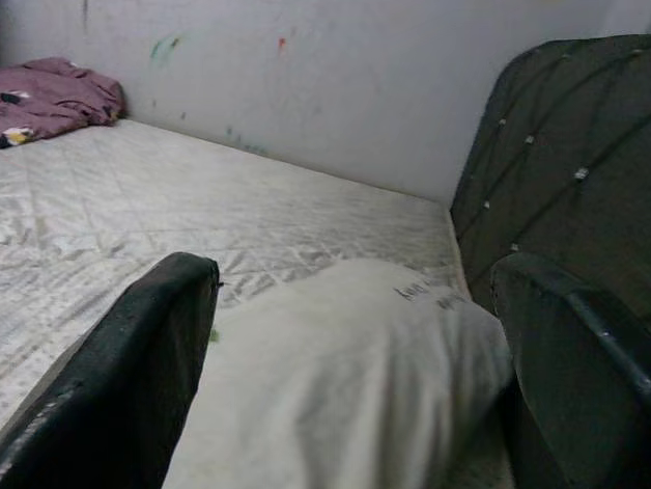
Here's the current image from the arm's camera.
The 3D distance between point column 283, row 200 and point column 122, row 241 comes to 17.9 inches.
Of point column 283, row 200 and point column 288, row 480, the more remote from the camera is point column 283, row 200.
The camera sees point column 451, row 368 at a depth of 18.2 inches.
